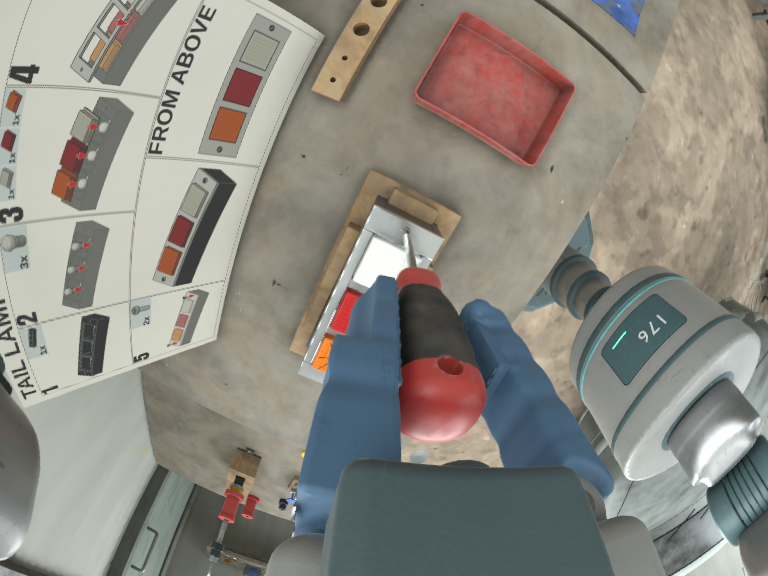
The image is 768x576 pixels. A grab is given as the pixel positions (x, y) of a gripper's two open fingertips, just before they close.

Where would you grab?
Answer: [[509, 69], [515, 34]]

